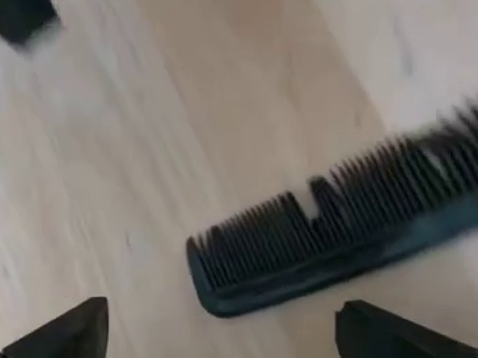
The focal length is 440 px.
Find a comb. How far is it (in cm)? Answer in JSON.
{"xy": [393, 217], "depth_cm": 11.2}
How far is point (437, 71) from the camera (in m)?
0.113
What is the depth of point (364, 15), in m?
0.121
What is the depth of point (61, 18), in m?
0.161
